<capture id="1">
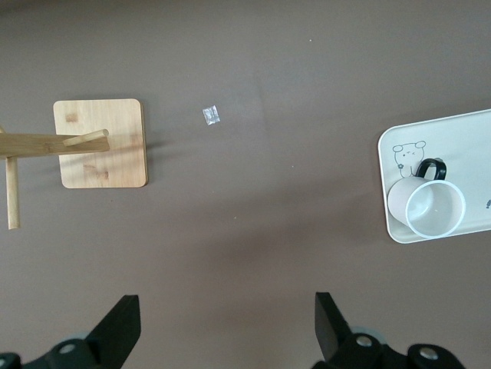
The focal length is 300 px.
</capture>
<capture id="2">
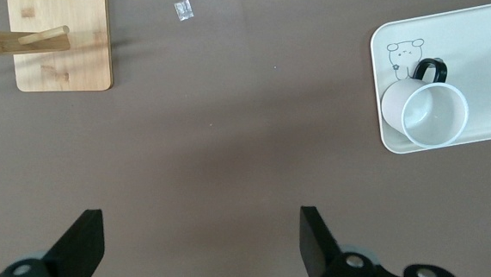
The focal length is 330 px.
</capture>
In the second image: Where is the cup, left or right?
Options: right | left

right

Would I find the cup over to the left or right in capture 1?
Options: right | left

right

